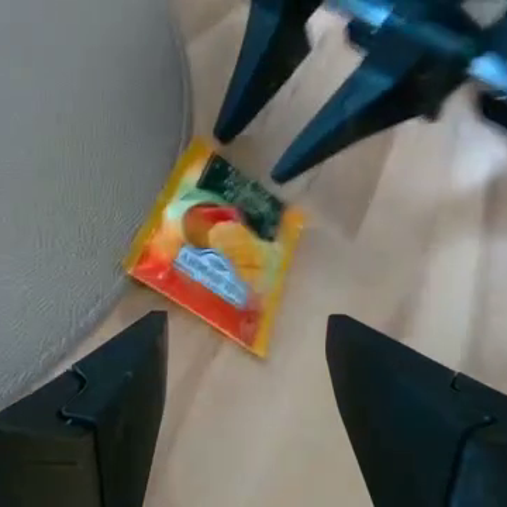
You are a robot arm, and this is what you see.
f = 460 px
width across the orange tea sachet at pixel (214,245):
2.5 in
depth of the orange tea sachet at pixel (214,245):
7.3 in
